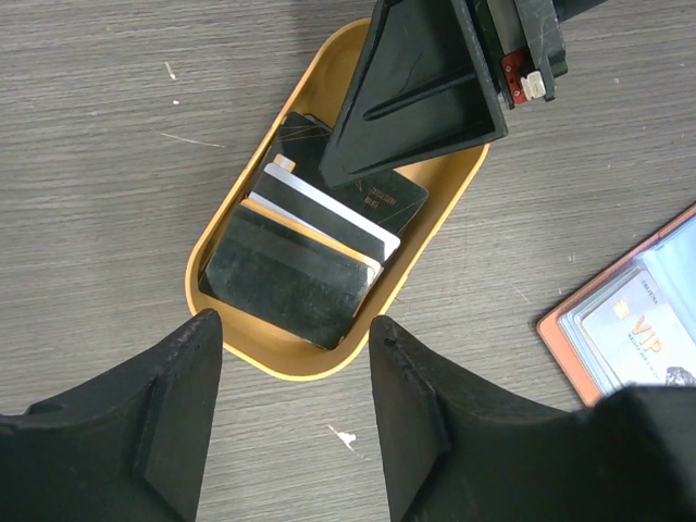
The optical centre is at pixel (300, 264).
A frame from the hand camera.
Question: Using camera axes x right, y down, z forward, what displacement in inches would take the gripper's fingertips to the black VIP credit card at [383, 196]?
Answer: 1.8, -2.1, 4.0

